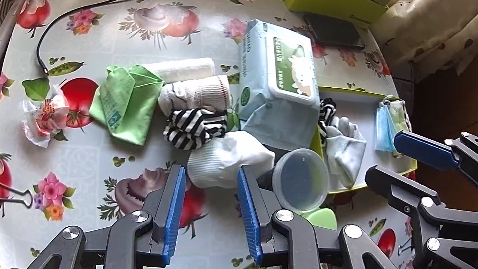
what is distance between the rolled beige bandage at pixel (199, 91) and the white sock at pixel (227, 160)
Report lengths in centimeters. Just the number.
7.8
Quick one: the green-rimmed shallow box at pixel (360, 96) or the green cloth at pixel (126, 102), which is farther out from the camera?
green-rimmed shallow box
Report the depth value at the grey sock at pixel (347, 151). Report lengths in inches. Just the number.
10.4
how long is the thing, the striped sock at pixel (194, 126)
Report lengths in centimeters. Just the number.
6.9
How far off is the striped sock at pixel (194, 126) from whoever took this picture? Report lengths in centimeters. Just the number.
23.5
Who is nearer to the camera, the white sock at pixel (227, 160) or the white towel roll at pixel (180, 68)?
white sock
